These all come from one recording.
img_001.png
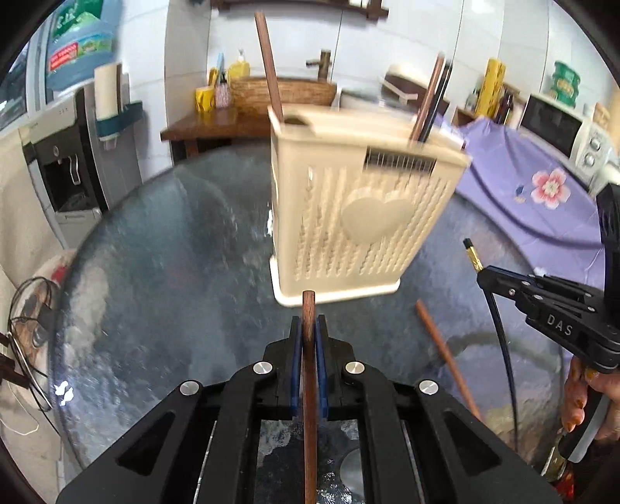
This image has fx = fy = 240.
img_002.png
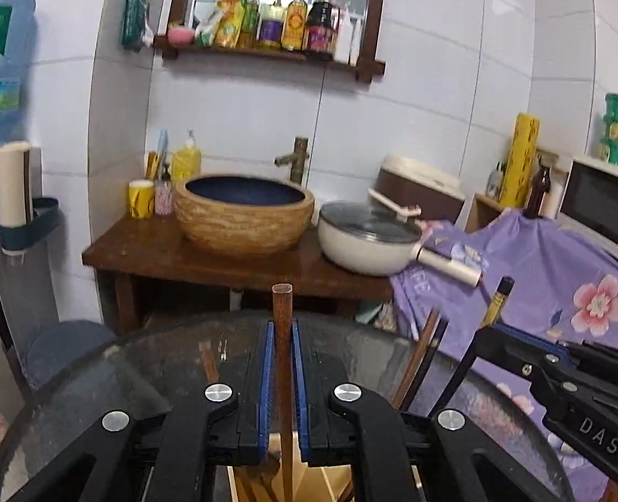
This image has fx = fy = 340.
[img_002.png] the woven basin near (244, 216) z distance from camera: 74 centimeters.
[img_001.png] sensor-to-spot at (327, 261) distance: 18 centimeters.
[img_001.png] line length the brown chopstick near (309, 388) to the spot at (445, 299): 21 centimeters.
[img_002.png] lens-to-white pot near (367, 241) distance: 78 centimeters.
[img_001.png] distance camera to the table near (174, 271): 23 centimeters.
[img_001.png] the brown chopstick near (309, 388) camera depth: 11 centimeters.
